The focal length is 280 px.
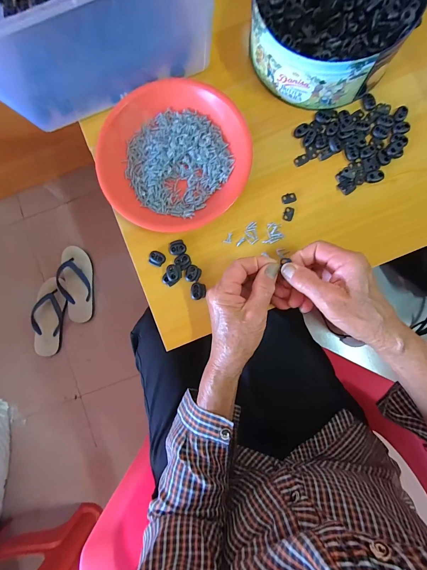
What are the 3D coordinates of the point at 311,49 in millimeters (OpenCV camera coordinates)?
(111, -266, 317)

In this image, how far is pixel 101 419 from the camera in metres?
0.844

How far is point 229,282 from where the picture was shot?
301 millimetres

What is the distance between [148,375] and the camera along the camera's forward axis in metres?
0.440

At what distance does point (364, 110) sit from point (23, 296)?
3.139 ft

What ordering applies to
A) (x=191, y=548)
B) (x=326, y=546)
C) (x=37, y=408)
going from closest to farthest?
(x=326, y=546) < (x=191, y=548) < (x=37, y=408)

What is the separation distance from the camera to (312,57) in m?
0.308

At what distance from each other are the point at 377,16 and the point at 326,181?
0.177 m

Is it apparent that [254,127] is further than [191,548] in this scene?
Yes

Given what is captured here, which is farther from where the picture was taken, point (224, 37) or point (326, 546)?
point (224, 37)

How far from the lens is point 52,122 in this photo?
382mm

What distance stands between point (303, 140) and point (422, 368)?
11.81 inches

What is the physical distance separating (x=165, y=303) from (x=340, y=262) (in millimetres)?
214

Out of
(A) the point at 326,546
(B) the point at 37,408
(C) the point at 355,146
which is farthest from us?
(B) the point at 37,408

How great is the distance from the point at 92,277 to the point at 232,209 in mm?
650

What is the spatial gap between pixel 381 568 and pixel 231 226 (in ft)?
1.082

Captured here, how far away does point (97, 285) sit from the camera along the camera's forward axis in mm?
878

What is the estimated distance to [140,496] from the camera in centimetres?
43.7

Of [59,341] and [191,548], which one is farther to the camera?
[59,341]

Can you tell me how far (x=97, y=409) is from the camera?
33.35 inches

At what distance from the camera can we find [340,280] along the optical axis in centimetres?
27.6

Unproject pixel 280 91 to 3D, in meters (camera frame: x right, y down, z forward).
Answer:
(0.086, -0.249, 0.360)

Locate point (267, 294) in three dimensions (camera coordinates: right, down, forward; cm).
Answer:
(5.8, 1.0, 29.9)
